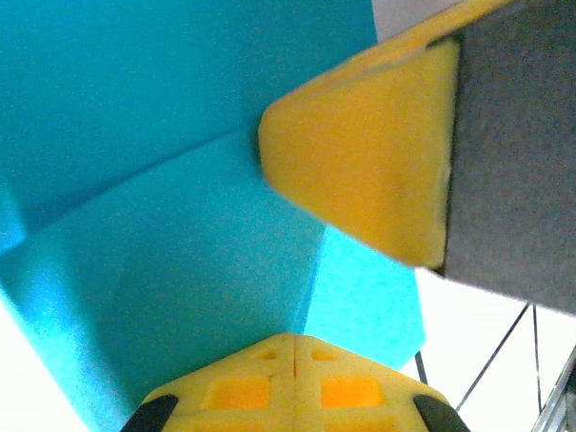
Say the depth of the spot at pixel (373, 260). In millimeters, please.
109
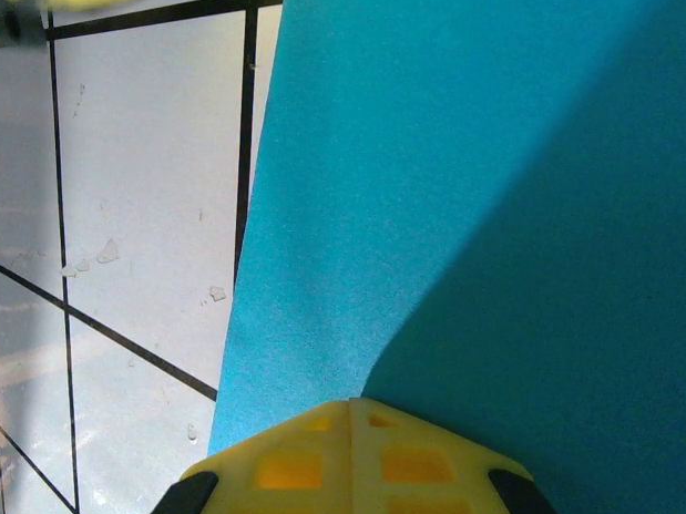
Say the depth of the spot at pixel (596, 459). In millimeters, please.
67
